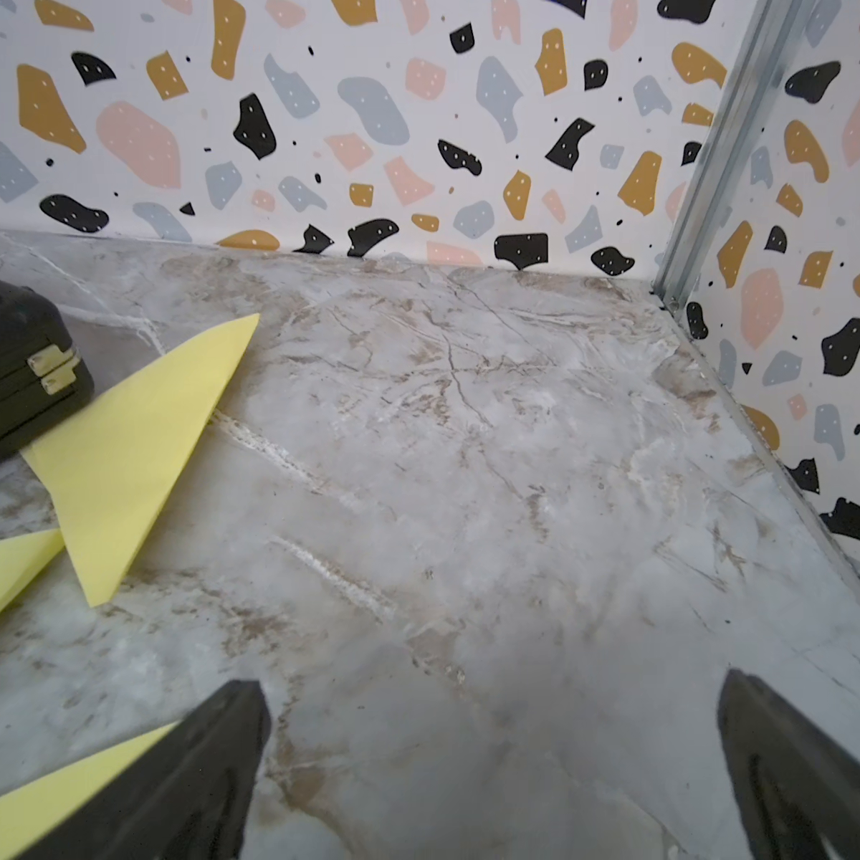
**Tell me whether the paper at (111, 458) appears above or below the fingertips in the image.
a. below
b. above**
b

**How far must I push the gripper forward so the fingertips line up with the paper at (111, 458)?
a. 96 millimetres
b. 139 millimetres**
b

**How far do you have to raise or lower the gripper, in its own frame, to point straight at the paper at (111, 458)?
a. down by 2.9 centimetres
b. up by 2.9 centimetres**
a

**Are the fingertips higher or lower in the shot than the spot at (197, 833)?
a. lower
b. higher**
b

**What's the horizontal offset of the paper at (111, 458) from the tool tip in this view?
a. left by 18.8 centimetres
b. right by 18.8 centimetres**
a

